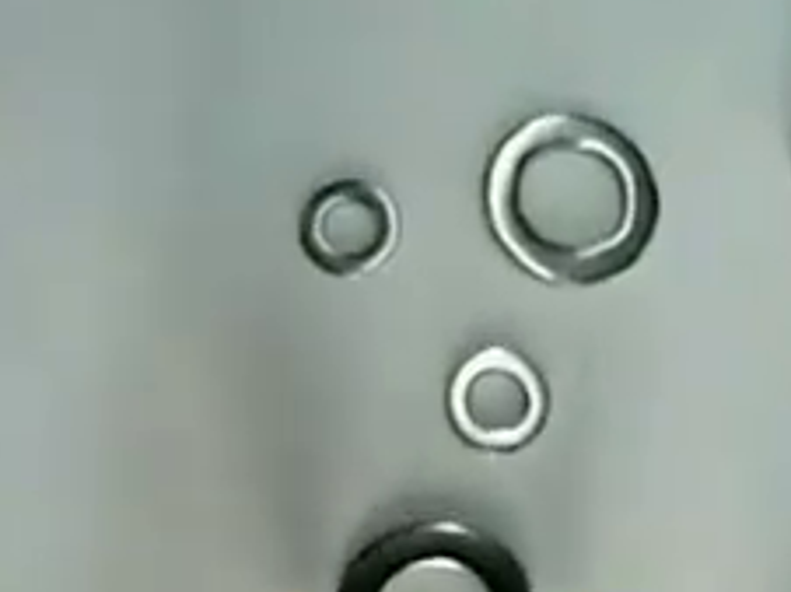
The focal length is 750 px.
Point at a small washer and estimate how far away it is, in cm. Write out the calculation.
Location: (491, 366)
Endpoints: (498, 345), (498, 450)
Apparent span = 450 - 345 = 105 px
True span: about 1.9 cm
Depth = focal length * true span / apparent span = 750 * 1.9 / 105 = 13.6 cm
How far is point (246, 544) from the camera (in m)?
0.130
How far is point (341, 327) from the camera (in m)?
0.139
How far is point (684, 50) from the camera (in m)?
0.152
